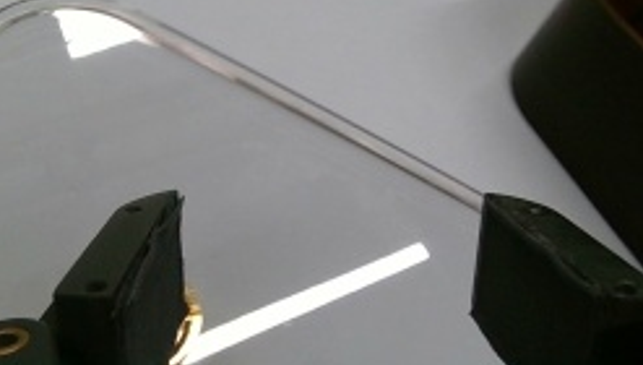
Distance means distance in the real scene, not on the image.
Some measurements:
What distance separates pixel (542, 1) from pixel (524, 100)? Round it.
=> 4 in or so.
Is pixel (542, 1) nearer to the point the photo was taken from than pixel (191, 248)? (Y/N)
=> N.
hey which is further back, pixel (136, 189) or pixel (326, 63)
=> Pixel (326, 63).
